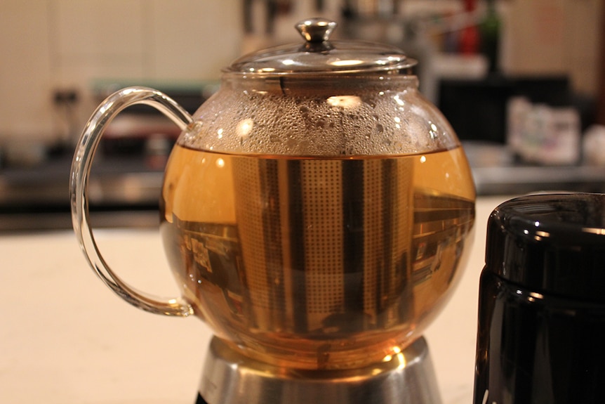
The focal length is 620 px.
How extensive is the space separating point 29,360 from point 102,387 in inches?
3.6

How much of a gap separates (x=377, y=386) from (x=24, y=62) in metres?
2.35

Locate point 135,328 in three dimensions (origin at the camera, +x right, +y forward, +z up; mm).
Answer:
(-169, 625, -128)

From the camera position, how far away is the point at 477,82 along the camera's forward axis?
2.43 meters

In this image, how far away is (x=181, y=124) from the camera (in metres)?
0.46

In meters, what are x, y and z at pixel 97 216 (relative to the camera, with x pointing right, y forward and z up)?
(-0.60, 1.80, -0.04)

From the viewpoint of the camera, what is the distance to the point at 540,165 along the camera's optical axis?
1.96 meters

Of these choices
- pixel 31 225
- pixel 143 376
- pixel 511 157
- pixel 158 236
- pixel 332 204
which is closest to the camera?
pixel 332 204

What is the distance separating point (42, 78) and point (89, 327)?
6.66ft

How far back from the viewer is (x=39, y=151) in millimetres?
2051

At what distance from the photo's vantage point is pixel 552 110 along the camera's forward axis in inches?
77.7

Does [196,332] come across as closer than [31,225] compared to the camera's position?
Yes

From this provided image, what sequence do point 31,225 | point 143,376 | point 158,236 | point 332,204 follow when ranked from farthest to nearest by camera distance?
1. point 31,225
2. point 158,236
3. point 143,376
4. point 332,204

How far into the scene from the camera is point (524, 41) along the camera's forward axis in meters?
2.67

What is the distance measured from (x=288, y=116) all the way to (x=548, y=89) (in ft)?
7.91

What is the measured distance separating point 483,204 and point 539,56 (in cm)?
189

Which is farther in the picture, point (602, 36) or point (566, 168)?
point (602, 36)

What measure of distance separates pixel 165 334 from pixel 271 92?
12.4 inches

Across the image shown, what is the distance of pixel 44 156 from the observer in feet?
6.93

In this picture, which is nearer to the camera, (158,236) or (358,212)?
(358,212)

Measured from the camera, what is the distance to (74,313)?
0.66 m

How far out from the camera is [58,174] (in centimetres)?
179

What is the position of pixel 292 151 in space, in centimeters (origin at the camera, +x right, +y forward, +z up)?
(-1, 38, 3)
